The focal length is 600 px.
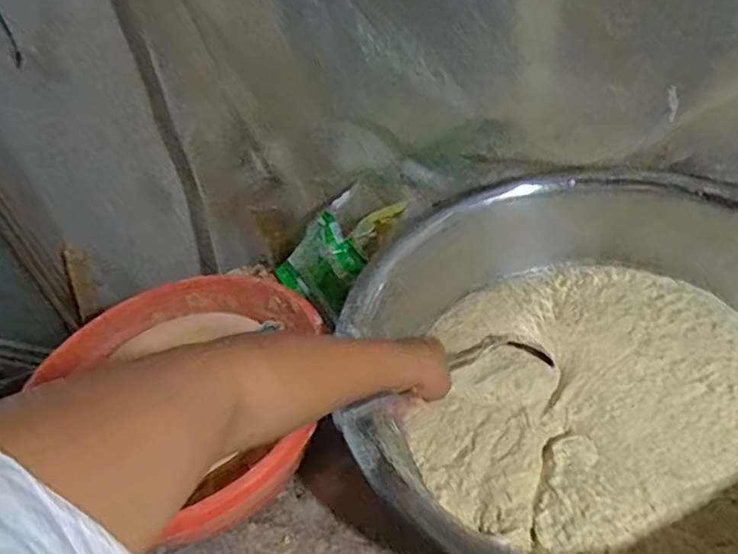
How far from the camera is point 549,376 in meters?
0.768

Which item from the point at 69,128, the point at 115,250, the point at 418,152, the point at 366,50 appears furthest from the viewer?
the point at 115,250

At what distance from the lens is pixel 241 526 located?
0.739 m

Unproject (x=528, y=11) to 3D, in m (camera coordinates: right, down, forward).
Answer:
(0.204, -0.338, 0.759)

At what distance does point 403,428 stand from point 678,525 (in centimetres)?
31.8

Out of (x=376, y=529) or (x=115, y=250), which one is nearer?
(x=376, y=529)

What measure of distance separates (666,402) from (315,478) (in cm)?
44.3

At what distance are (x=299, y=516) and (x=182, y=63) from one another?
2.431 feet

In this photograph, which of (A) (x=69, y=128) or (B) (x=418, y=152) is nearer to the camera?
(B) (x=418, y=152)

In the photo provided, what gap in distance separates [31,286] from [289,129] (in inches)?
35.27

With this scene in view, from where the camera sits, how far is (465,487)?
0.665 meters

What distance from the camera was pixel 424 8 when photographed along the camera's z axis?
758 mm

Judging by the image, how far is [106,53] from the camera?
93.9 centimetres

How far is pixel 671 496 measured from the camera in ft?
2.023

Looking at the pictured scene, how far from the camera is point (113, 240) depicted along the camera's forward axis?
54.29 inches

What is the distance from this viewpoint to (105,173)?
1247 millimetres

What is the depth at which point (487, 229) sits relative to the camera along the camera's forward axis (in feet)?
2.912

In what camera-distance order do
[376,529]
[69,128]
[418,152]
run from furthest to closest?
[69,128]
[418,152]
[376,529]

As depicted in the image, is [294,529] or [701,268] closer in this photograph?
[294,529]

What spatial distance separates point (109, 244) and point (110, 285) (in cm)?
12.0

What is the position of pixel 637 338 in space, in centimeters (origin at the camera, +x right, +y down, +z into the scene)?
(35.8, 8.2, 77.4)

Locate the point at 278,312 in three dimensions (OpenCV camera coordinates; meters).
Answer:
(-0.120, 0.049, 0.826)

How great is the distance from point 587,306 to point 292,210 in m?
0.512
